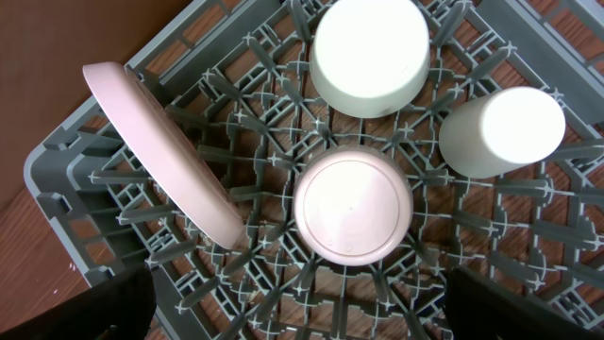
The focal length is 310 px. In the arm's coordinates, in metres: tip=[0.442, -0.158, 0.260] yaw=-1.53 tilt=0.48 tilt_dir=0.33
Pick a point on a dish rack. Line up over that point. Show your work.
Dish rack: pixel (57, 179)
Where the gripper would land: (329, 216)
Offset right in the image: about -0.301 m
Offset up in the image: about 0.028 m
Image right, in the arm's axes = (cos(yaw), sin(yaw)) = (cos(-1.53), sin(-1.53)) = (0.041, -0.999)
Image up, in the arm's axes = (-sin(yaw), cos(yaw)) = (0.999, 0.041)
Move = offset right * image right + offset up * image up = -0.301 * (0.041, -0.999) + 0.028 * (0.999, 0.041) = (0.016, 0.302) m
Target = tip + move = (0.442, -0.158) + (0.016, 0.302) = (0.458, 0.144) m
Length of the move = sqrt(0.016^2 + 0.302^2) = 0.302 m
Already lined up (within 0.02 m)? 0.302 >= 0.02, so no
